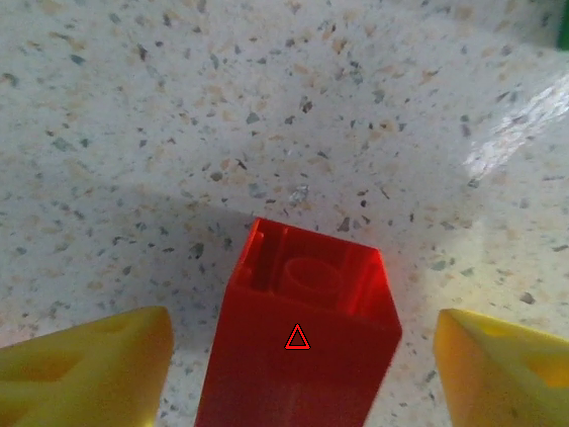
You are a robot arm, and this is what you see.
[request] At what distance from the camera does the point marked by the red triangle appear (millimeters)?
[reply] around 68 millimeters
